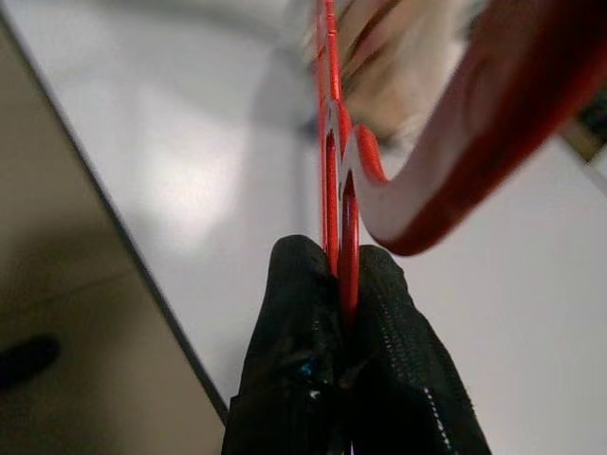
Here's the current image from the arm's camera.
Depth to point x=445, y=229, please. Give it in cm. 5 cm
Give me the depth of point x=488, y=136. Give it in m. 0.04 m
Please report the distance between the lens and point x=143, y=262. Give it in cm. 20 cm
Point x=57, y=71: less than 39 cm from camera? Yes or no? yes
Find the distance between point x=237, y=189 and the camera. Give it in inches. 10 in
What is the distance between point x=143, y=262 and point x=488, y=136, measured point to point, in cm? 19 cm
